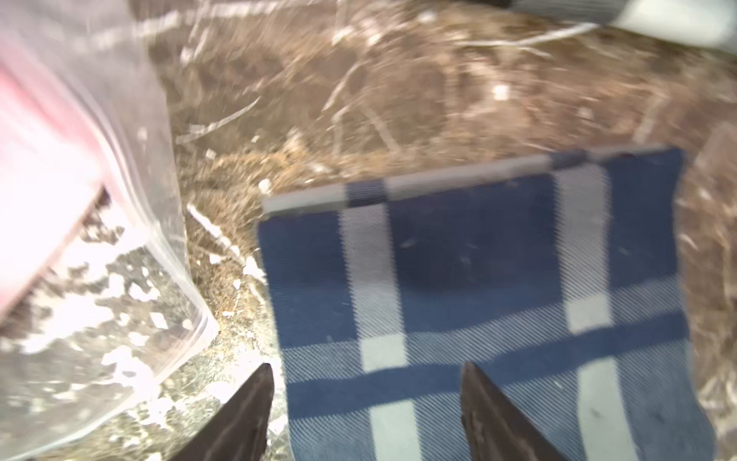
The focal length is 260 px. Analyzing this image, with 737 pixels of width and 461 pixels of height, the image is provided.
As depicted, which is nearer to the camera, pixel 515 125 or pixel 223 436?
pixel 223 436

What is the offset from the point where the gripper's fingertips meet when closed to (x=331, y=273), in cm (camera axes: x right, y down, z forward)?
(-2.4, -2.4, 8.2)

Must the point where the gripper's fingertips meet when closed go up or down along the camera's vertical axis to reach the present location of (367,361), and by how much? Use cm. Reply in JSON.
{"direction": "down", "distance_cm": 3.5}

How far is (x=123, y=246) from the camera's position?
0.623 ft

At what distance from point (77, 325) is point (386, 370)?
22.9 cm

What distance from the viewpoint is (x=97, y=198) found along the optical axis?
18.9cm

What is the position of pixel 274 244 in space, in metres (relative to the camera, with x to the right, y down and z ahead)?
(-0.061, 0.008, 0.172)

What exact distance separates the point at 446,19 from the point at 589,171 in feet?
0.479

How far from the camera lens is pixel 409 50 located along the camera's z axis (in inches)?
7.63

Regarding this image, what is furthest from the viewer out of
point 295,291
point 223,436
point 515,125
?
point 515,125

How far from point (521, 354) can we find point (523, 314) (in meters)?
0.026

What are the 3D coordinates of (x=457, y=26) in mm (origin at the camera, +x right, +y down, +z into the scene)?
(70, -144, 195)

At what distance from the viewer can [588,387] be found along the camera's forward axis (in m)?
0.186

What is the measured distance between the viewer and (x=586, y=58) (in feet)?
0.650

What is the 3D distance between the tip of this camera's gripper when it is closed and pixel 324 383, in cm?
10.2

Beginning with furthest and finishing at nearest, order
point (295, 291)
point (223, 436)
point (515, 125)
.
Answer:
point (515, 125)
point (295, 291)
point (223, 436)

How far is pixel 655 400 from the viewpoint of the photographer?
0.620ft

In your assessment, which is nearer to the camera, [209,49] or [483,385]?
[483,385]

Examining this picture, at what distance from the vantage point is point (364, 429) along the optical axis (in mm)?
181

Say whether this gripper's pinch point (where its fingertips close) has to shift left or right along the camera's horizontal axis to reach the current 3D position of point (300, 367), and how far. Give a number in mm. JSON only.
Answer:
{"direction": "left", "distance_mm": 46}

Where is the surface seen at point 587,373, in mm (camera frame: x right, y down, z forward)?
(161, 96, 186)

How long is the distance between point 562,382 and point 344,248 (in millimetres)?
180

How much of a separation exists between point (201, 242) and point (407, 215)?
152mm

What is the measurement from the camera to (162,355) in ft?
0.628

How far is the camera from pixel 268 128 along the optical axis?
0.629ft

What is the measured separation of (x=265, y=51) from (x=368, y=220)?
0.141 meters
